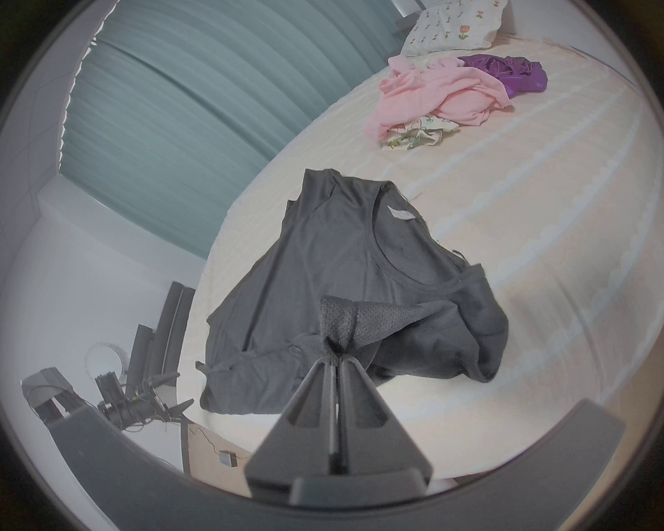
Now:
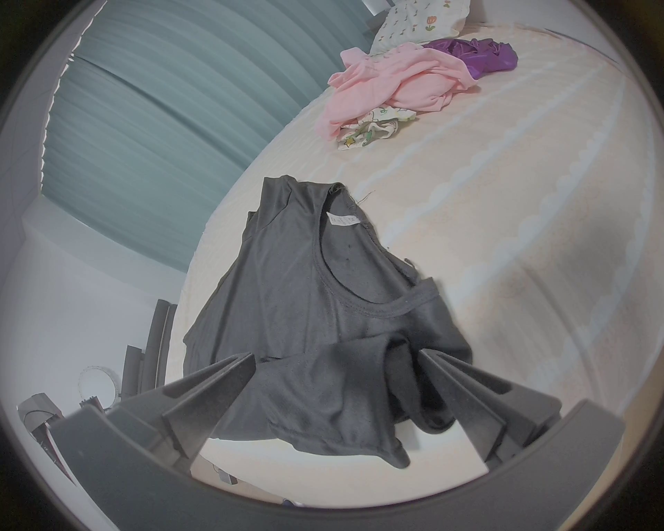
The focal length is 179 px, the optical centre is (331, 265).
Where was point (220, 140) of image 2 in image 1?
[246, 129]
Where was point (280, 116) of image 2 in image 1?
[306, 108]
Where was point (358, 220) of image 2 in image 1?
[412, 215]
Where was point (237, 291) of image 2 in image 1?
[277, 273]
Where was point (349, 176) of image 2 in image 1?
[397, 176]
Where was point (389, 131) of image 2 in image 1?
[435, 139]
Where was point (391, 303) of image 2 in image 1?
[443, 284]
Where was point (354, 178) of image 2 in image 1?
[403, 178]
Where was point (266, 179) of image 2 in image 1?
[307, 171]
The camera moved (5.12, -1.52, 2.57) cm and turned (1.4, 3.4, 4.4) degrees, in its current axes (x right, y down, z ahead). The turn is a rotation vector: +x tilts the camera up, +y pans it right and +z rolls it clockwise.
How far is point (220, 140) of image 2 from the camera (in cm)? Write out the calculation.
Match in image 1: (246, 129)
Lens distortion: too large to triangulate
Depth ≈ 109.9 cm
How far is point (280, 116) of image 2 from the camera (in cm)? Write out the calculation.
Match in image 1: (306, 108)
Lens distortion: too large to triangulate
Depth ≈ 110.3 cm
